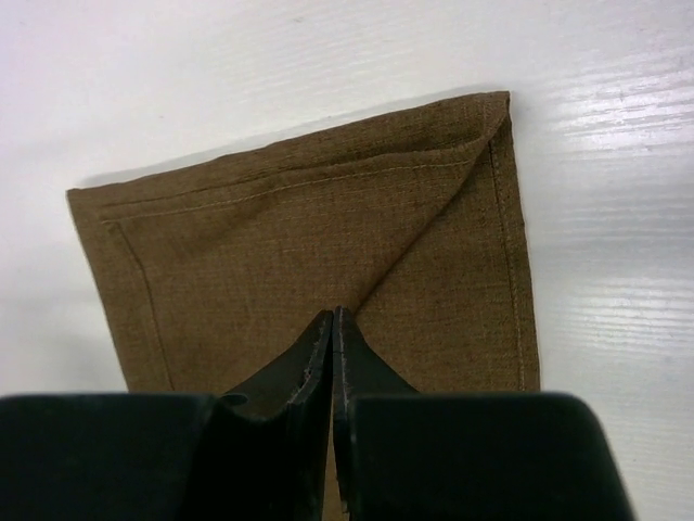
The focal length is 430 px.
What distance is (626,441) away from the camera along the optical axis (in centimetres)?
19.0

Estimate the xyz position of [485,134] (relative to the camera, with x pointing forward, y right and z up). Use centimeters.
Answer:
(16.9, 5.4, 5.1)

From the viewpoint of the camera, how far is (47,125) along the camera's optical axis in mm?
260

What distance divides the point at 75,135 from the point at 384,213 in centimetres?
19.9

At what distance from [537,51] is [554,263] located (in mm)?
85

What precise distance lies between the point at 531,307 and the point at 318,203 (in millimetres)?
107

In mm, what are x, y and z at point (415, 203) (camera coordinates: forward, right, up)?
(186, 29, 26)

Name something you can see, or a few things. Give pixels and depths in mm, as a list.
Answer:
- napkin [282, 251]: 218 mm

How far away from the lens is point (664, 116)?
0.156m

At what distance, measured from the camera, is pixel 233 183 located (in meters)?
0.210

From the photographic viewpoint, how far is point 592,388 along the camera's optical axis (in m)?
0.190

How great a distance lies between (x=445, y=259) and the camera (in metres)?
0.196

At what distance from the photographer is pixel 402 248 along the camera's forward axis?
0.194 metres

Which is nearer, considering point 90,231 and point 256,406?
point 256,406

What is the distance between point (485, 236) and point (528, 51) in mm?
75

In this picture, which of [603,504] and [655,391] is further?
[655,391]

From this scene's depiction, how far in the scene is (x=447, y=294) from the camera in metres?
0.199

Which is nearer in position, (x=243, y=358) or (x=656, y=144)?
(x=656, y=144)
